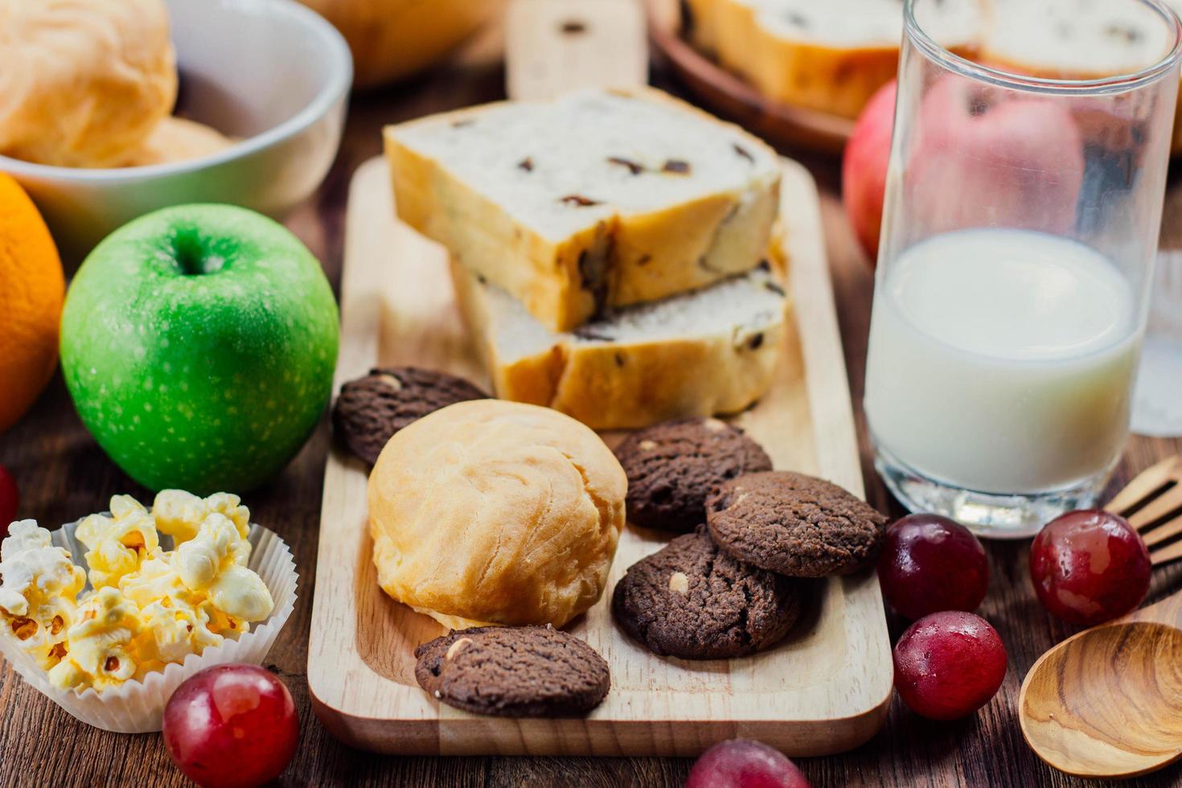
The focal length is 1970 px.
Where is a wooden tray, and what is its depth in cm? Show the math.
Location: (643, 689)
Edges: (336, 448), (889, 670)
Size in pixels = √((889 - 336)² + (670 - 448)²) = 596 px
Physical size ≈ 16.1 cm
Distance = focal length × physical size / size in pixels = 1970 × 16.1 / 596 = 53.2 cm
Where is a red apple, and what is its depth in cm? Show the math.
Location: (967, 162)
Edges: (842, 166), (1083, 158)
Size in pixels = √((1083 - 842)² + (166 - 158)²) = 241 px
Physical size ≈ 6.8 cm
Distance = focal length × physical size / size in pixels = 1970 × 6.8 / 241 = 55.6 cm
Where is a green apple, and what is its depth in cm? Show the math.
Location: (201, 346)
Edges: (196, 493), (203, 207)
Size in pixels = √((203 - 196)² + (493 - 207)²) = 286 px
Physical size ≈ 8.1 cm
Distance = focal length × physical size / size in pixels = 1970 × 8.1 / 286 = 55.8 cm
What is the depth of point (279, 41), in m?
0.681
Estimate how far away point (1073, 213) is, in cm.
55.4
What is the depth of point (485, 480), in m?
0.524
